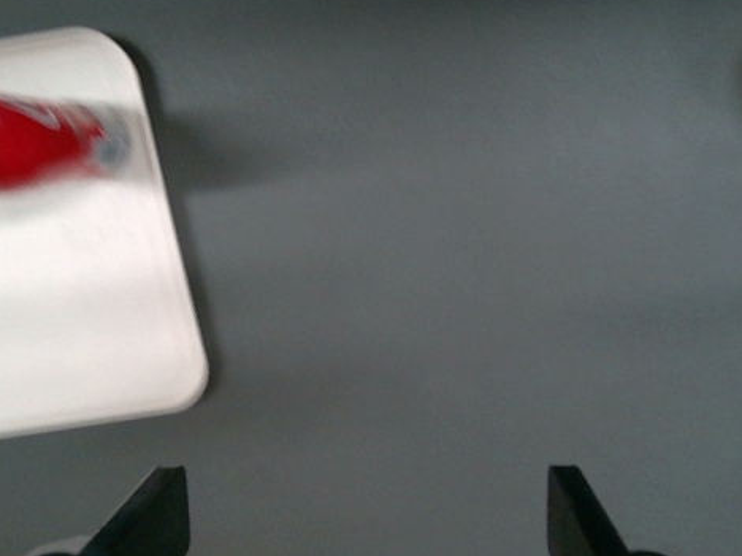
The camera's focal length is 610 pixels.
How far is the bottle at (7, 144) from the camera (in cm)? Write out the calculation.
Actual size ≈ 4.6 cm
Edge pixels: (7, 97), (7, 187)
Size in the image = 187 - 97 = 90 px
Depth = focal length * actual size / size in the image = 610 * 4.6 / 90 = 31.2 cm
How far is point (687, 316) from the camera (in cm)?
44.7
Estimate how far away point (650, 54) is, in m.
0.406
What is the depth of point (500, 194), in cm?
42.4
